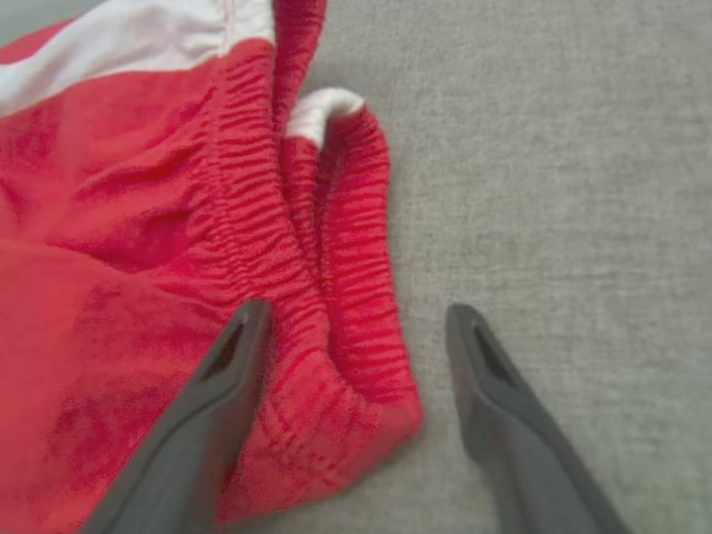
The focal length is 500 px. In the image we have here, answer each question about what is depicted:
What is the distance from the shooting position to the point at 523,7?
152mm

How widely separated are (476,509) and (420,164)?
0.080 metres

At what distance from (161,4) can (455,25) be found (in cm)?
8.5

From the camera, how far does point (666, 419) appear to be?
0.255 feet

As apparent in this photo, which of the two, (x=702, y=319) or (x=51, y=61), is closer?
(x=702, y=319)

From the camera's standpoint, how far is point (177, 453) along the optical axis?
2.78 inches

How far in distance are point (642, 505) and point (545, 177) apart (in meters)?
0.068

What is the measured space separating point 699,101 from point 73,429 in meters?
0.154

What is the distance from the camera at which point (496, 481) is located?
2.90 inches

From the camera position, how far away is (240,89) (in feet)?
0.360

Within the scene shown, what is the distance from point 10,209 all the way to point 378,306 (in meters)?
0.111

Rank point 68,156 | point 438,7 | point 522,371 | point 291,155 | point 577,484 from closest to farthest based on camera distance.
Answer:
point 577,484 → point 522,371 → point 291,155 → point 68,156 → point 438,7

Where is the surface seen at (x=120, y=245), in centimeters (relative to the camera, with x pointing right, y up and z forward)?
(-5.5, 0.5, 11.6)

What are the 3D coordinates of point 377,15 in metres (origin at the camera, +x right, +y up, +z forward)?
(0.007, 0.086, 0.172)

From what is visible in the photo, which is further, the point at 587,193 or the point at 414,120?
the point at 414,120

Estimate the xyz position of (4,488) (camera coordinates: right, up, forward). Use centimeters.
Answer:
(-7.4, -4.6, 10.1)

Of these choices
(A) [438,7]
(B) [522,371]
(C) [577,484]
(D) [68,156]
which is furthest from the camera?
(A) [438,7]

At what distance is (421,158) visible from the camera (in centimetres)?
12.5

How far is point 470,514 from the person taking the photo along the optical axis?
7.8cm

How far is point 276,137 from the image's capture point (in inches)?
4.33

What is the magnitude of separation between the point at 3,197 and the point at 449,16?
144 millimetres

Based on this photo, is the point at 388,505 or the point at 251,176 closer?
the point at 388,505

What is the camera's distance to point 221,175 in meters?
0.107
